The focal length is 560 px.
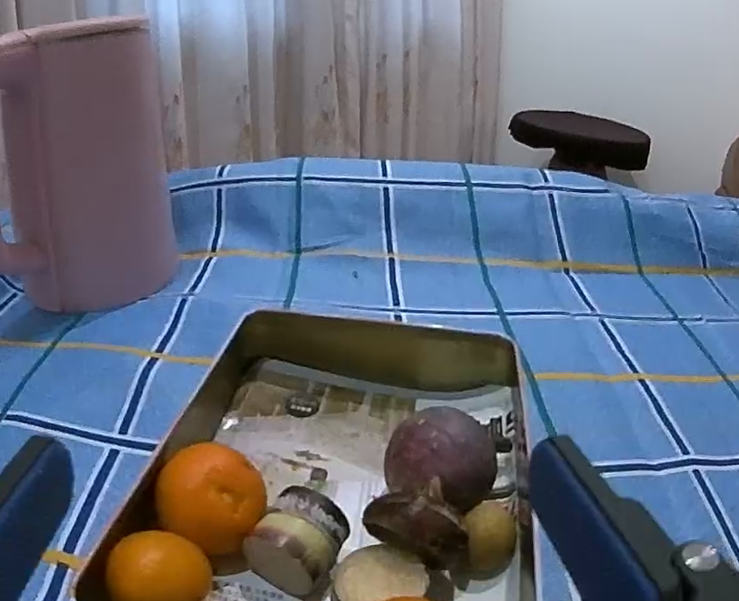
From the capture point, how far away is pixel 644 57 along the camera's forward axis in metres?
2.19

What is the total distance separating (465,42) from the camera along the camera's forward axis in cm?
212.0

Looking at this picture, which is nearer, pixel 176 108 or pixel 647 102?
pixel 176 108

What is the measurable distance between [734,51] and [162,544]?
2.79 metres

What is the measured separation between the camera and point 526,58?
2417mm

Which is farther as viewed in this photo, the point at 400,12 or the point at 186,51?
the point at 400,12

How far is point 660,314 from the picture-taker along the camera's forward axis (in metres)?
0.40

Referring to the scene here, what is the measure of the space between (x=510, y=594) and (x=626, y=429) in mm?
134

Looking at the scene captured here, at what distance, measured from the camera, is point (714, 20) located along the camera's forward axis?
6.310ft

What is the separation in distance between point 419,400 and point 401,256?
17.9 cm

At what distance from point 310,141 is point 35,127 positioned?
1215 millimetres

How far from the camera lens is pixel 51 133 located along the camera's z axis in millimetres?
314

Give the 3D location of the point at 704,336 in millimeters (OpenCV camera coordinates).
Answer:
(265, 30, 375)

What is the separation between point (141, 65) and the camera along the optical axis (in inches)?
13.53

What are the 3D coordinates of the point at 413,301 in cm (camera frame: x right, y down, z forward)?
(3.3, 0.1, 41.0)

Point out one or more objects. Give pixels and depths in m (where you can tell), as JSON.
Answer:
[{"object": "round purple fruit", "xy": [440, 448], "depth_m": 0.213}, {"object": "blue checked tablecloth", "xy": [404, 243], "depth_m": 0.473}, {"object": "rectangular tin", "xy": [510, 389]}]

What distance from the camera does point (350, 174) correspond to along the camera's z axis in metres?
0.50

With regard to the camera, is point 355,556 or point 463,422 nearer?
point 355,556
